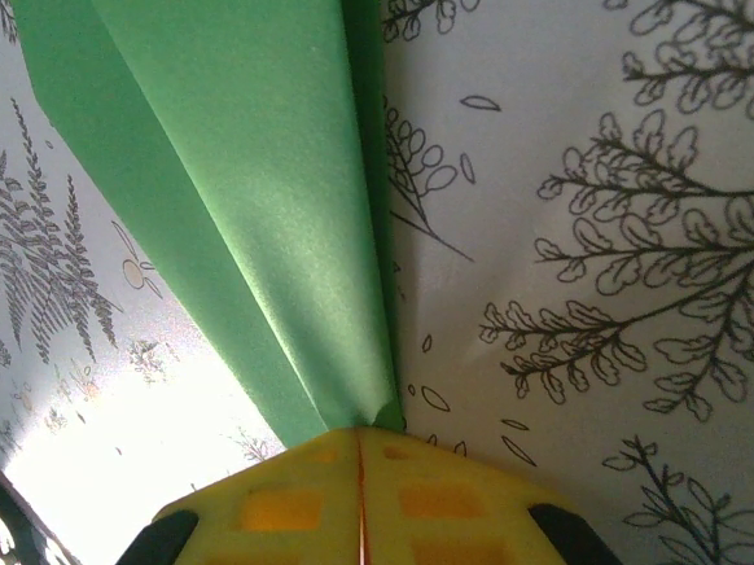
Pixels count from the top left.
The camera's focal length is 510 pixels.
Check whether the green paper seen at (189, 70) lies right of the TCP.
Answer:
no
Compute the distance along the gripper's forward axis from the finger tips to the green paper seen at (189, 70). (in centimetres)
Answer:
1.3
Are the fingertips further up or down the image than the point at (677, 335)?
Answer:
down
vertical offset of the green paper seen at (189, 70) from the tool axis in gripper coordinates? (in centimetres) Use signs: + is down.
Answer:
-6.5
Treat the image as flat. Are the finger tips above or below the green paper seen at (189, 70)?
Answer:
below
